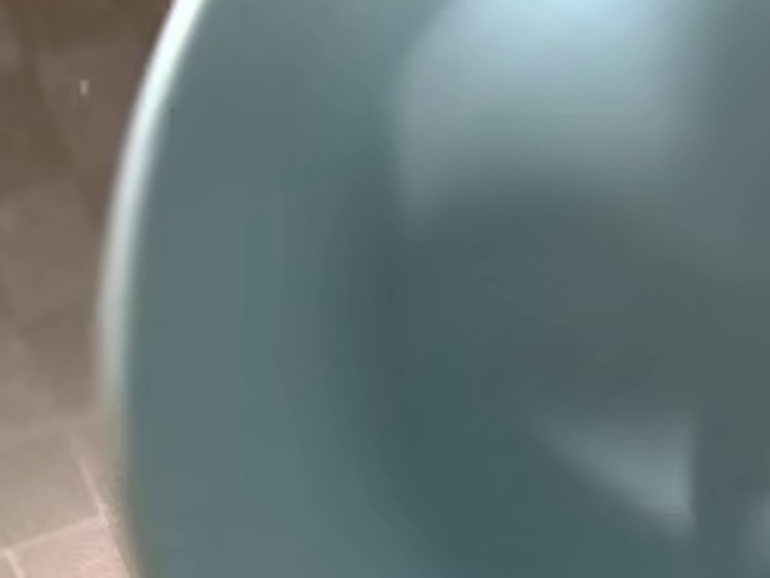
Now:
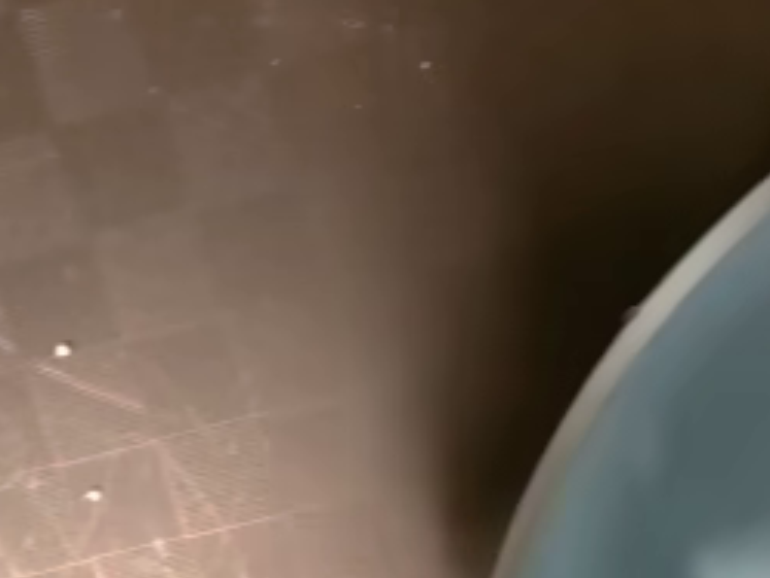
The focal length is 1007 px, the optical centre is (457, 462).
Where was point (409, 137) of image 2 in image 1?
[79, 159]
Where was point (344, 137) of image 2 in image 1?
[12, 165]
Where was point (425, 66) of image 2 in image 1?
[84, 87]
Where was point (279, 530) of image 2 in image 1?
[4, 567]
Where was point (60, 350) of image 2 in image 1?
out of view
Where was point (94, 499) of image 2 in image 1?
out of view
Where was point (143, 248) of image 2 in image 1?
out of view
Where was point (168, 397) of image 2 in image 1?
out of view
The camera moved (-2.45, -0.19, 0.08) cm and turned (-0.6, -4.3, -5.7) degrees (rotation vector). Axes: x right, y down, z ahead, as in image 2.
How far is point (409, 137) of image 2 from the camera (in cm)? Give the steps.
In image 1: (79, 159)
Lens distortion: small
Corrected for the turn = (79, 159) rotated by (0.6, 4.3, 5.7) degrees = (193, 123)
Shift in x = 193 - 409 = -216 px
Pixels from centre = 193 - 457 = -264 px
Depth = (focal length * move right - pixels from centre * move ahead) / shift = (1007 * (-2.45) - (-264) * 0.08) / (-216) = (-2467.15 - (-21.12)) / (-216) = -2446.03 / (-216) = 11.3 cm
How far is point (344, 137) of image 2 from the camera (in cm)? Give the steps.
In image 1: (12, 165)
Lens distortion: small
Corrected for the turn = (12, 165) rotated by (0.6, 4.3, 5.7) degrees = (129, 124)
Shift in x = 129 - 344 = -215 px
Pixels from centre = 129 - 457 = -328 px
Depth = (focal length * move right - pixels from centre * move ahead) / shift = (1007 * (-2.45) - (-328) * 0.08) / (-215) = (-2467.15 - (-26.24)) / (-215) = -2440.91 / (-215) = 11.4 cm
